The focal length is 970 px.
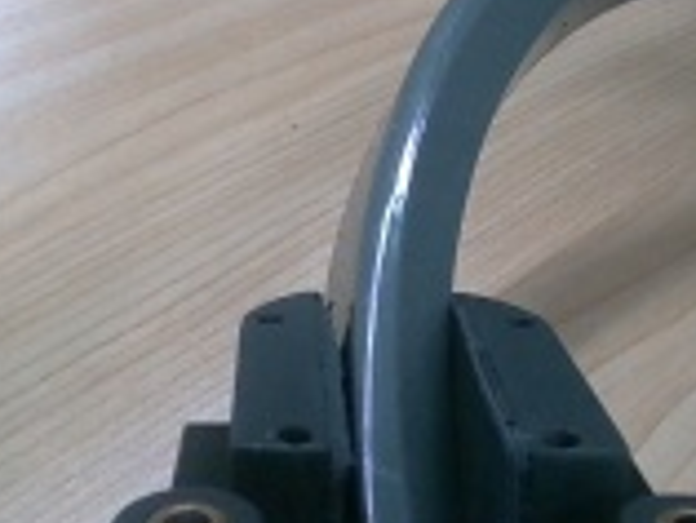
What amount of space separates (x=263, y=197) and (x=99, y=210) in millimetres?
38

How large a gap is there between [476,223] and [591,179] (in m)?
0.036

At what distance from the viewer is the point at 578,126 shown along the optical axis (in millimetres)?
256

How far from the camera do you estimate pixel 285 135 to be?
0.239 metres

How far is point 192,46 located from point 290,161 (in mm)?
48

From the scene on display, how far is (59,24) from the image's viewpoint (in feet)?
0.835

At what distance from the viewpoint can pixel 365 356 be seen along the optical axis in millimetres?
95

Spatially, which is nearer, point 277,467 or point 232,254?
point 277,467

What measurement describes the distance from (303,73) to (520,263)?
0.079m

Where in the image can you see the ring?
[405,316]

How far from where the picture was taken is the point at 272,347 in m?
0.095

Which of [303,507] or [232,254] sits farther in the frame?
[232,254]

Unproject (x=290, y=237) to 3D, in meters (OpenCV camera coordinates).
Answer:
(-0.013, -0.005, 0.218)

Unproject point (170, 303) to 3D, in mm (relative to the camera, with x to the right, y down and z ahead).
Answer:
(-38, 9, 201)

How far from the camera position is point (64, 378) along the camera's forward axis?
186 mm

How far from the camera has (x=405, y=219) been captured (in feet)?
0.335

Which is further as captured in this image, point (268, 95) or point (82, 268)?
point (268, 95)

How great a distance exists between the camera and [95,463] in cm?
17.5
